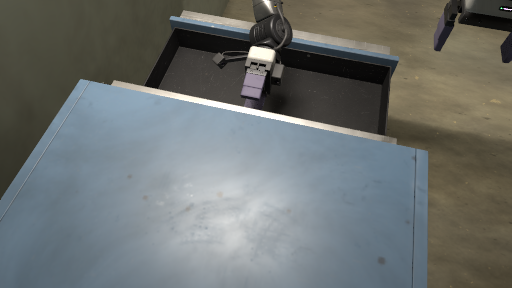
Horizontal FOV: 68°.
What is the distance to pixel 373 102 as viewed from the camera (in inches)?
40.41

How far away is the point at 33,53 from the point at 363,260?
0.833m

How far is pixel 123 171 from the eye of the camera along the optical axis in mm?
648

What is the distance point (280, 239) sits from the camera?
58.7 cm

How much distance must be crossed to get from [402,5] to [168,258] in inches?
92.58

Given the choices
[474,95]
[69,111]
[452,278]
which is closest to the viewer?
[69,111]

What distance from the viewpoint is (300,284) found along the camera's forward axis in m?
0.552

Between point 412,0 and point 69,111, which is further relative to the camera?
point 412,0

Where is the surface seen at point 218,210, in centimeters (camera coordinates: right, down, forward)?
(-6.0, 10.7, 61.2)

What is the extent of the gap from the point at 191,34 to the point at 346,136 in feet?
1.969

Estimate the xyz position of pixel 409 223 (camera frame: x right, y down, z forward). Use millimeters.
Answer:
(244, 126, 603)

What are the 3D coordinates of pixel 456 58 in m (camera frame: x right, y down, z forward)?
(1.136, -0.484, 2.149)

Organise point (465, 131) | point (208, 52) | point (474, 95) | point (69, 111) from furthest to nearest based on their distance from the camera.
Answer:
point (474, 95) → point (465, 131) → point (208, 52) → point (69, 111)

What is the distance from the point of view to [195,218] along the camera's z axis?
60.4 cm

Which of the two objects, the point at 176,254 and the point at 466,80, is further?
the point at 466,80

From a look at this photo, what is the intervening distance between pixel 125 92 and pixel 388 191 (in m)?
0.520

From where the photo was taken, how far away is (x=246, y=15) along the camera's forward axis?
2326mm

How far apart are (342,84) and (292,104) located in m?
0.161

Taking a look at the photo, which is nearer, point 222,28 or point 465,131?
point 222,28

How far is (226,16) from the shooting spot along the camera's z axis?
7.610ft

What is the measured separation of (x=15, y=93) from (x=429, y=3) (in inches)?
94.14

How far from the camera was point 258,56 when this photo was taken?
30.14 inches

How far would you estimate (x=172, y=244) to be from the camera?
1.907 ft
